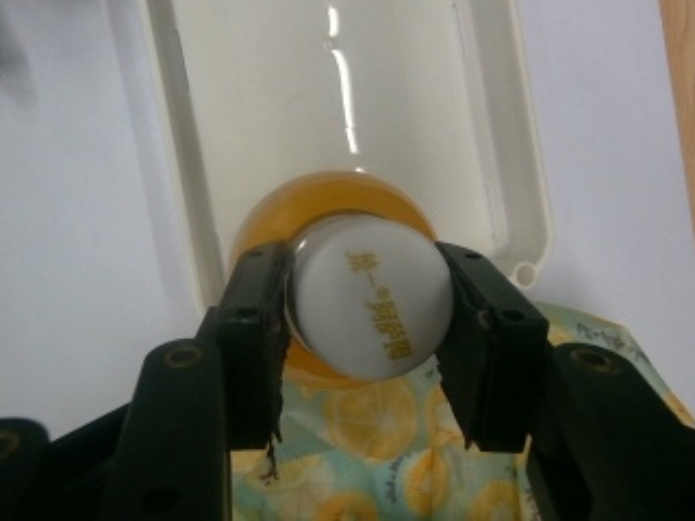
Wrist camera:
Query: How far are the wooden board at (x=687, y=40) and the white cap at (x=372, y=289) from each other? Spell it out.
Result: Forty-three centimetres
Query: More than 2 centimetres wide: is that true of the white cap at (x=372, y=289)?
Result: Yes
Query: Is the white cap at (x=372, y=289) nearer to the camera than the wooden board at (x=687, y=40), or the other way round?
Result: The white cap
